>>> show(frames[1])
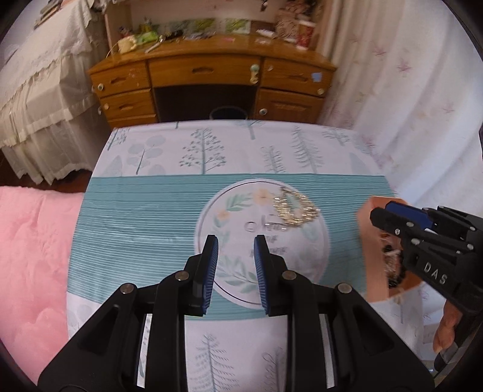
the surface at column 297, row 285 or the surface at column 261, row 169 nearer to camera The surface at column 297, row 285.
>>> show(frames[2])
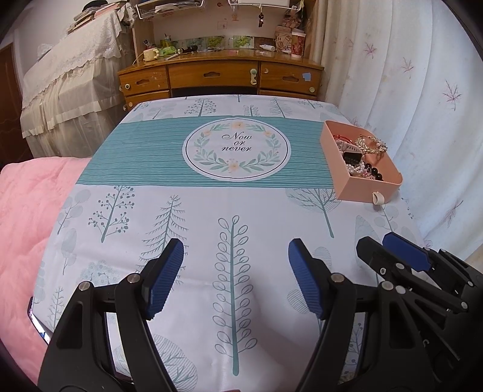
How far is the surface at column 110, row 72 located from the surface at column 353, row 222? Approx. 141.3cm.
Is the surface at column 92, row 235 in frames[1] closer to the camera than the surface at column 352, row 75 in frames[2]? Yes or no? Yes.
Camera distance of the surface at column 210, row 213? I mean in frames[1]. Approx. 27.7cm.
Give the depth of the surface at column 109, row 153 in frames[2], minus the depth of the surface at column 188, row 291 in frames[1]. 26.5cm.
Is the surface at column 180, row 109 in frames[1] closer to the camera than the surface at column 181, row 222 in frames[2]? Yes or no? No.
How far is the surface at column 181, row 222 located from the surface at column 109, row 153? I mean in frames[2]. Approx. 26.4cm.
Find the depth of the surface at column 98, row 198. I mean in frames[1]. Approx. 27.5cm.
